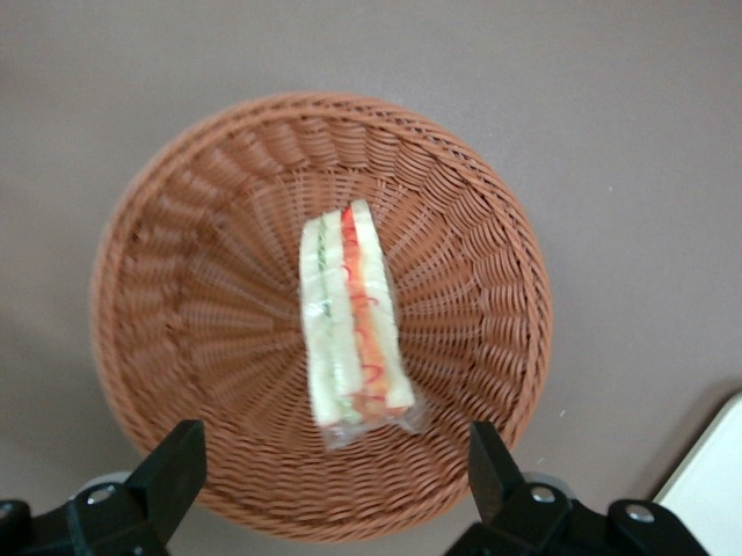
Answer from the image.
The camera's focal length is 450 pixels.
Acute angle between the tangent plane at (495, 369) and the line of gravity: 26 degrees
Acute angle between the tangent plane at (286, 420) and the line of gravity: 88 degrees
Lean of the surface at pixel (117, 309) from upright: 33 degrees
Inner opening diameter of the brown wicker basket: 272 mm
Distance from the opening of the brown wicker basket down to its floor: 46 mm
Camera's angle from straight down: 9 degrees
